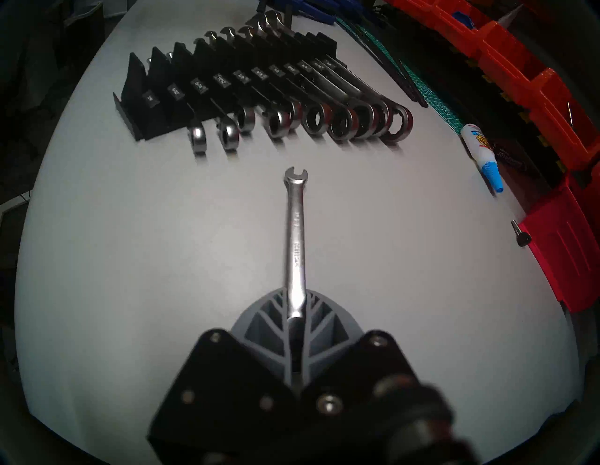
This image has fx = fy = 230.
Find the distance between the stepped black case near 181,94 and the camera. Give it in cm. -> 14.4 centimeters
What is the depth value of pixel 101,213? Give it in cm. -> 11.5 centimeters
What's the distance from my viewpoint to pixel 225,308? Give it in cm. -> 11.0 centimeters
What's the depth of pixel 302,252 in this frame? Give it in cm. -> 13.0 centimeters
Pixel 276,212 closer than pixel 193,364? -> no
